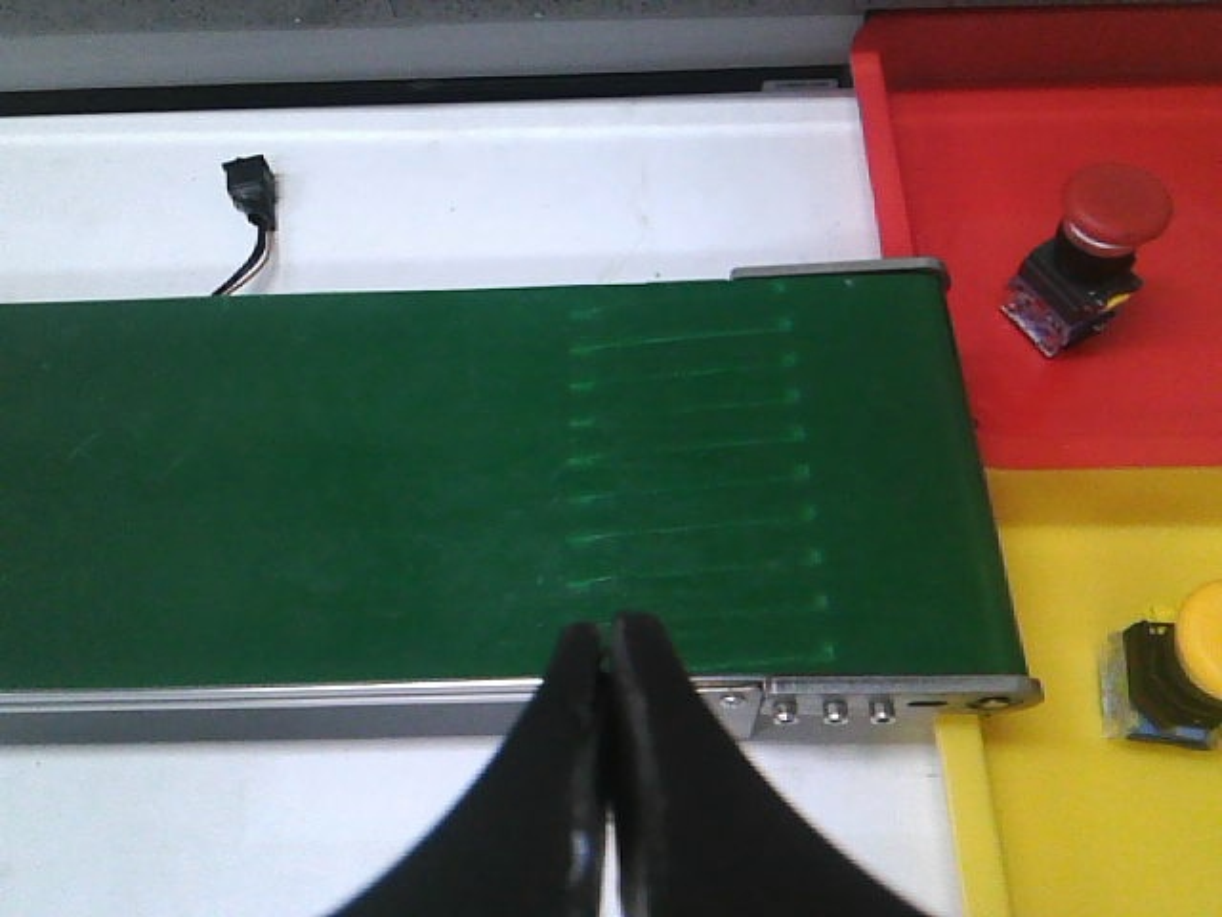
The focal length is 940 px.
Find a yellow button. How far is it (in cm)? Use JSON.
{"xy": [1198, 629], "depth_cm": 27.2}
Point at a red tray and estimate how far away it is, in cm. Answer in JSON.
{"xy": [986, 106], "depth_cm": 47.5}
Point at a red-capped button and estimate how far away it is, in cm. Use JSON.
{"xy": [1117, 209], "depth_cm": 34.5}
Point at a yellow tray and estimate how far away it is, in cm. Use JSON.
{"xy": [1075, 820], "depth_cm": 31.5}
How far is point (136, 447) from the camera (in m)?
0.33
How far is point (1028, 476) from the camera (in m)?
0.35
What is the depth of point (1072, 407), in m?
0.39
